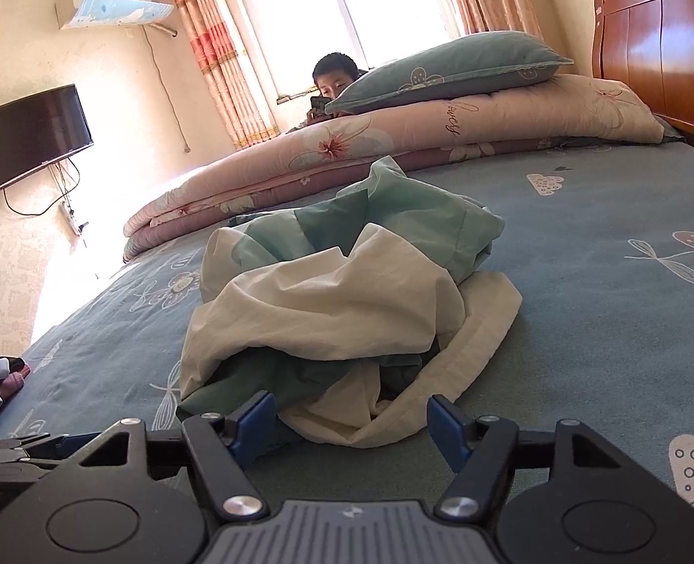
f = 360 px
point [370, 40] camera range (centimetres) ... 218.8
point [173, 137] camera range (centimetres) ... 235.5
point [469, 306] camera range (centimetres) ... 28.4
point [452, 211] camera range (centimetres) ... 28.4
